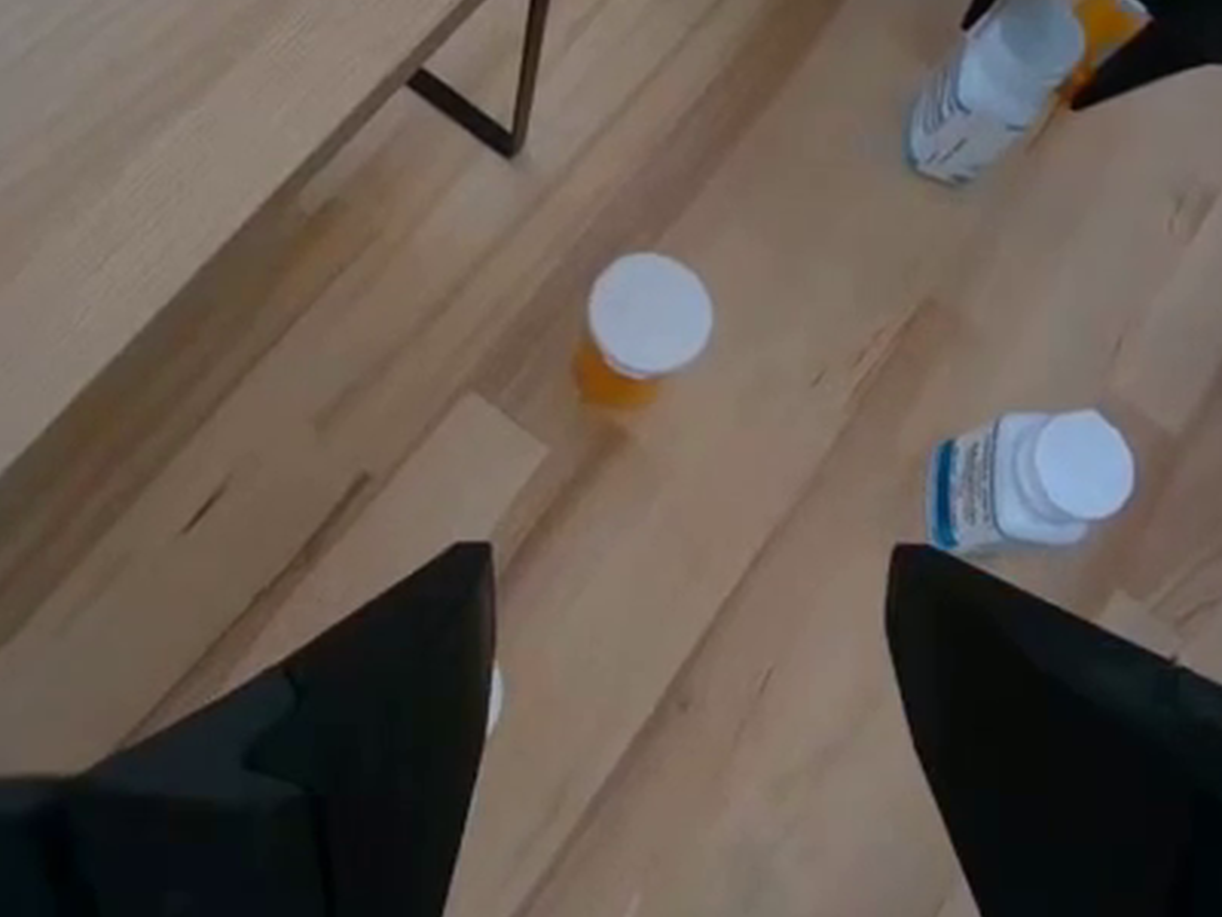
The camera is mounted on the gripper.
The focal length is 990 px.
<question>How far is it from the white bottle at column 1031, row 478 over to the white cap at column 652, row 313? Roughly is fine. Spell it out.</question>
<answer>Six inches.</answer>
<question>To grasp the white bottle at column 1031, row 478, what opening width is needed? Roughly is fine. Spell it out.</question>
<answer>Two inches.</answer>
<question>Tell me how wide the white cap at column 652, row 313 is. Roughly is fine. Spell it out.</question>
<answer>Two inches.</answer>
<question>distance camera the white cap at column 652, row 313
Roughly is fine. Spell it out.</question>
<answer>Fourteen inches.</answer>
